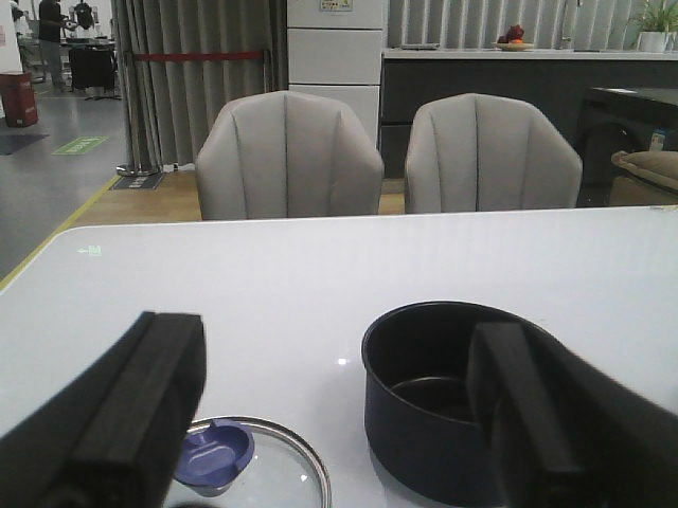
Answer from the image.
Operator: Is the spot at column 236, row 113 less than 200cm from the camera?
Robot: Yes.
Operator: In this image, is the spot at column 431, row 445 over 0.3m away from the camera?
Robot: Yes.
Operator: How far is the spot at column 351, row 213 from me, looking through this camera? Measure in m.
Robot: 1.389m.
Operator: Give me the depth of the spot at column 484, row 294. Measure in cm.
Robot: 70.4cm.
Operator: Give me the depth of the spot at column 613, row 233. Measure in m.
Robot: 0.921m.
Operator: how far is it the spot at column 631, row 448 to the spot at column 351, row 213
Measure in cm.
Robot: 132.3cm.
